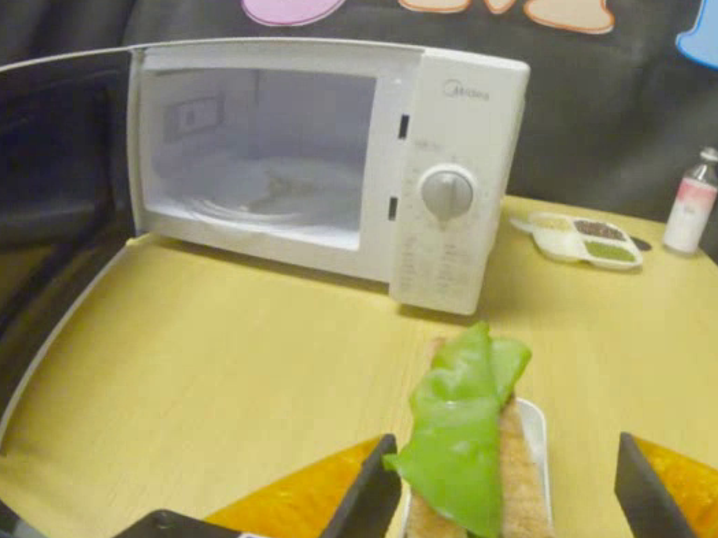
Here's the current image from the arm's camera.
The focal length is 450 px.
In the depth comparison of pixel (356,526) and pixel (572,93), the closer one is pixel (356,526).
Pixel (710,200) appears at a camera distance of fifty centimetres.
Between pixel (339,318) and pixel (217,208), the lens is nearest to pixel (339,318).
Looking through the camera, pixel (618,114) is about sixty-one centimetres away.
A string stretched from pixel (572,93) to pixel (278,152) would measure fifty centimetres.
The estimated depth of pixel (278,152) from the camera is forty-five centimetres.
